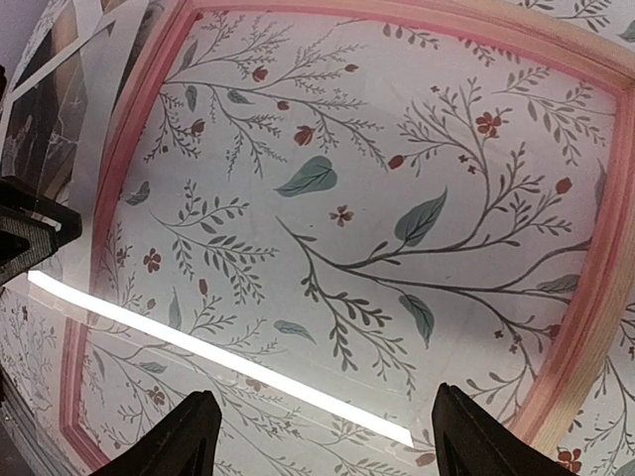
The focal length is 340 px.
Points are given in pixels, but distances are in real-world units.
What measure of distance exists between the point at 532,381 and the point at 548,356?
0.046 ft

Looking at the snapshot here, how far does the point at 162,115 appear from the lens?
0.218 metres

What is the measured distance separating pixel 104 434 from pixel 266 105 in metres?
0.301

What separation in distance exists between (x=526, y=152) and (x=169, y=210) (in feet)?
0.688

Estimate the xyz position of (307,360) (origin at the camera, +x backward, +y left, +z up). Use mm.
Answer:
(-167, 6, -64)

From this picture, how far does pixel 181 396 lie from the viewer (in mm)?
193

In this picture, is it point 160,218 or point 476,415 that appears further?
point 160,218

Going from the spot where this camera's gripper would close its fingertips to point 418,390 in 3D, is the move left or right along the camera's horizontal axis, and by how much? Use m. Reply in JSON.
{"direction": "right", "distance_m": 0.046}

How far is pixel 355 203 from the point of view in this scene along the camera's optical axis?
0.165 metres

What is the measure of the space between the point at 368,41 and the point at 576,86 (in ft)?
0.389

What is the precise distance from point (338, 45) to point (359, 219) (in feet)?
0.340

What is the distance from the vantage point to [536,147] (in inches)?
5.37

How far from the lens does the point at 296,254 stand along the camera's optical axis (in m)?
0.174

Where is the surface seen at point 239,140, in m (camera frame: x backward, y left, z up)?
(-0.191, 0.047, 0.057)

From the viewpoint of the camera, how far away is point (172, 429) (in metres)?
0.068

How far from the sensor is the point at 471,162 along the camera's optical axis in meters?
0.147

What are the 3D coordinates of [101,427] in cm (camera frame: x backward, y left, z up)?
(-22.4, 19.3, -17.0)

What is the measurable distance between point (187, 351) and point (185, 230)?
0.250ft

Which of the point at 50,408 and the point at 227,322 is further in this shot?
the point at 50,408

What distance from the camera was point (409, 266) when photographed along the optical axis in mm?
154

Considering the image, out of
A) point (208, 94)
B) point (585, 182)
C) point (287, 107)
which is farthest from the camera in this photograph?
point (208, 94)

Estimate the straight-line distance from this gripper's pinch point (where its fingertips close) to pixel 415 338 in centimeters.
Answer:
7.2

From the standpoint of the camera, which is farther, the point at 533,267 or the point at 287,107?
the point at 287,107

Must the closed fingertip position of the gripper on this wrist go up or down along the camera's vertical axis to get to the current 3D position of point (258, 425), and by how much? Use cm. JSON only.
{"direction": "down", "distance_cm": 5.8}

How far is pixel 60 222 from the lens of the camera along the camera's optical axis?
175mm

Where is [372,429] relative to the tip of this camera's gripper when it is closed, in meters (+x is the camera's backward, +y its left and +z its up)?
(-0.059, -0.026, -0.047)

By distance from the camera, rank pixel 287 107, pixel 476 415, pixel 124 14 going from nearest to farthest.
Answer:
1. pixel 476 415
2. pixel 287 107
3. pixel 124 14
